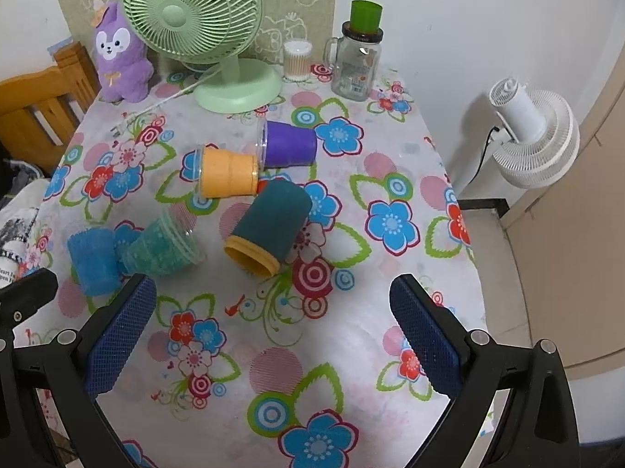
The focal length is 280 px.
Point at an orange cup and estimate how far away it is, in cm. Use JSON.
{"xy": [227, 173], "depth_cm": 34.6}
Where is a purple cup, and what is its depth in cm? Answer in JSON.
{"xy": [286, 146], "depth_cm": 37.3}
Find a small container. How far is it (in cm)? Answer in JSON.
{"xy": [355, 63], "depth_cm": 43.6}
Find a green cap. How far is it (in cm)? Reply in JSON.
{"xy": [365, 11], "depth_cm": 36.2}
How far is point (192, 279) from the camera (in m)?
0.329
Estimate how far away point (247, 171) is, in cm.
35.5
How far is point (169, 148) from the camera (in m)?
0.451
